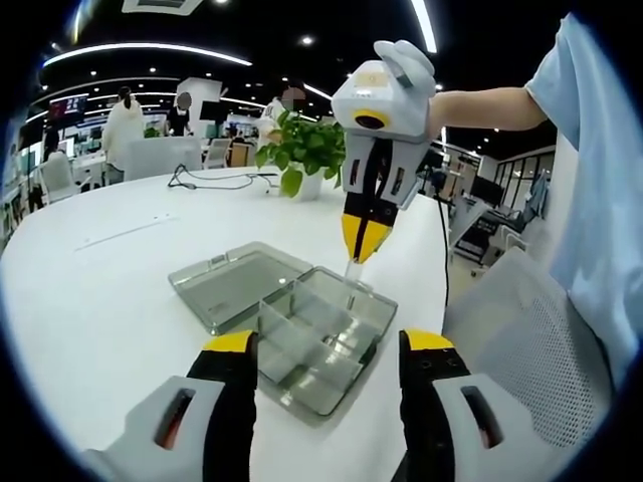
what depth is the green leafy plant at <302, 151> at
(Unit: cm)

60.6 cm

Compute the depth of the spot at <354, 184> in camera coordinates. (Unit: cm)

19.9 cm

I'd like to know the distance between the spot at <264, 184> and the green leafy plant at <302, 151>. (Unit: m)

0.300 m

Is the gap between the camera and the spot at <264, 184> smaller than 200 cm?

yes

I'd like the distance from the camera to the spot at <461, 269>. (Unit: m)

2.232 m

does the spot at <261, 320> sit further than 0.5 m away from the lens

no

